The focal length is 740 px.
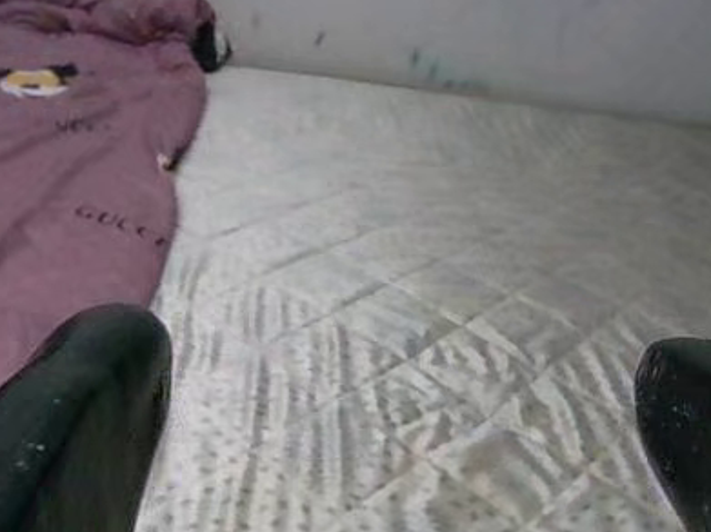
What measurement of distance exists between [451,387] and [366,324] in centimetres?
11.0

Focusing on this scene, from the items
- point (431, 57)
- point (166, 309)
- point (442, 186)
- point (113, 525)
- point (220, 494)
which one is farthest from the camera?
point (431, 57)

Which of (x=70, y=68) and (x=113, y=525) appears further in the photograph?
(x=70, y=68)

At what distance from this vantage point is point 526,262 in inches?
33.71

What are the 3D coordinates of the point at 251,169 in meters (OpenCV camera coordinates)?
(-0.135, -0.123, 0.960)

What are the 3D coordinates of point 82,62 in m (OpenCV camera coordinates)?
(-0.401, -0.297, 1.099)

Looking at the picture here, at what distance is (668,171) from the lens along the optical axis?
119.9 centimetres

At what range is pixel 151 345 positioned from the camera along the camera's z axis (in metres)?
0.094

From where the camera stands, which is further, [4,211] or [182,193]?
[182,193]

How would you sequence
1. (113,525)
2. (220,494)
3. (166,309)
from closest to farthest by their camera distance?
(113,525)
(220,494)
(166,309)

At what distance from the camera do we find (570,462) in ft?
1.900

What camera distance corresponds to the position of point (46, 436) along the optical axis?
0.216ft

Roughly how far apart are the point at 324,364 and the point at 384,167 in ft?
1.476

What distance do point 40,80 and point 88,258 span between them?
17.82 inches

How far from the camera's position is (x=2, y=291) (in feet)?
2.028

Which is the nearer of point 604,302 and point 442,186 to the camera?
point 604,302

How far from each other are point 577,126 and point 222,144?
653mm

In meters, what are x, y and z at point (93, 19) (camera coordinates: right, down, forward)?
(-0.413, -0.387, 1.182)

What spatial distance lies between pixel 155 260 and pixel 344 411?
10.31 inches

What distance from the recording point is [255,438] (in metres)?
0.554

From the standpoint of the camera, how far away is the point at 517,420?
0.614 meters

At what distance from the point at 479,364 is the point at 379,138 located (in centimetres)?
53.3

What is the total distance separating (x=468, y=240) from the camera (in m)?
0.879
